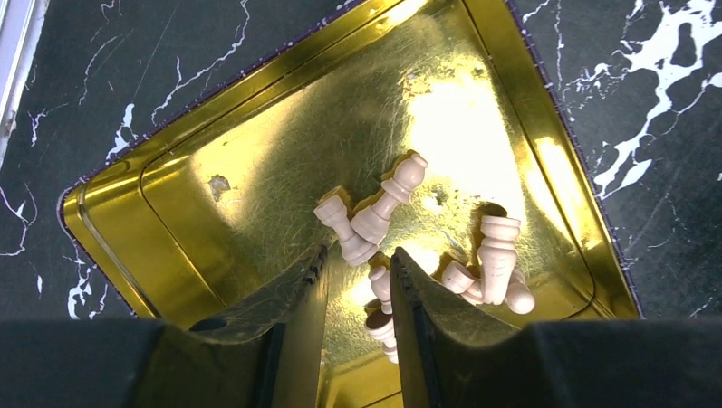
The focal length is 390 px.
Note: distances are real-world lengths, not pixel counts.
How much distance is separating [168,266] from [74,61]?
10.3cm

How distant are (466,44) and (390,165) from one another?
59 mm

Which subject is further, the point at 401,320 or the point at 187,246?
the point at 187,246

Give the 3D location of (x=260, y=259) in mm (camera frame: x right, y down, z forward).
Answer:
(-50, 27, 195)

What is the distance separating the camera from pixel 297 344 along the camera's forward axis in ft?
0.263

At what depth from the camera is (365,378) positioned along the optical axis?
0.686ft

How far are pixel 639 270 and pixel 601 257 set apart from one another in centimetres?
4.1

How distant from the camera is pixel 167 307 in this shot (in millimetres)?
165

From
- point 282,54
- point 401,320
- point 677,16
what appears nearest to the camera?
point 401,320

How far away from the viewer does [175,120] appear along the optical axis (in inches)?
5.09

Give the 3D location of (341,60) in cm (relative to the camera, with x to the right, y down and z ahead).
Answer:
(-0.8, -6.1, 16.7)

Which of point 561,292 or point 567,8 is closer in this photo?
point 567,8

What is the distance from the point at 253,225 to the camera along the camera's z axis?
0.624ft

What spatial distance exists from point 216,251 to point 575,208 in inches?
6.73

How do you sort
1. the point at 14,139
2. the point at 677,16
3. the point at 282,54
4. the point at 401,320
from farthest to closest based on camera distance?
the point at 14,139, the point at 677,16, the point at 282,54, the point at 401,320

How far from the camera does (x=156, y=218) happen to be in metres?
0.191

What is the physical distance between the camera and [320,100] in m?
0.172

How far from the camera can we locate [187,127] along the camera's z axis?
0.548 ft

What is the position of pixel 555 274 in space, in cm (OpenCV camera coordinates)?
(9.4, 3.4, 18.7)

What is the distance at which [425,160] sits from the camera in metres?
0.169

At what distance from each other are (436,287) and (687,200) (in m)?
0.157

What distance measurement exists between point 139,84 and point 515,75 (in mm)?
163

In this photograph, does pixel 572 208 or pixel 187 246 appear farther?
pixel 187 246
